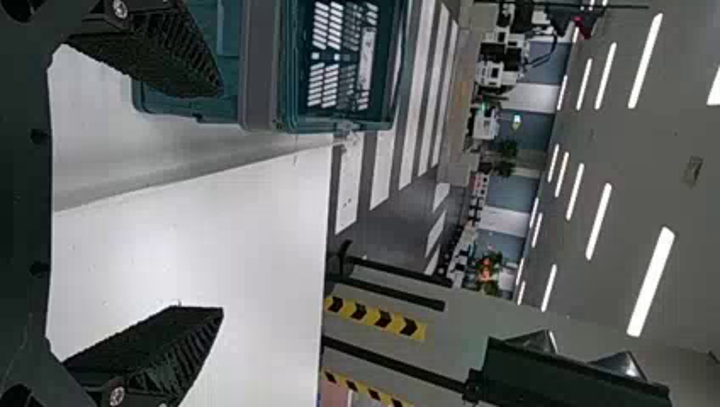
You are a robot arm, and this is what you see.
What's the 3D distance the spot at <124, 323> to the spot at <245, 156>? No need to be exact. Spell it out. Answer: Twenty-two centimetres
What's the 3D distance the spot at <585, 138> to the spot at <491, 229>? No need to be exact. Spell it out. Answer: Seven hundred fifty-nine centimetres
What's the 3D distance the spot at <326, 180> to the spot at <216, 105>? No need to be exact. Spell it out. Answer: Forty-five centimetres
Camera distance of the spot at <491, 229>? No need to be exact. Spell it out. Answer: One thousand five hundred eleven centimetres
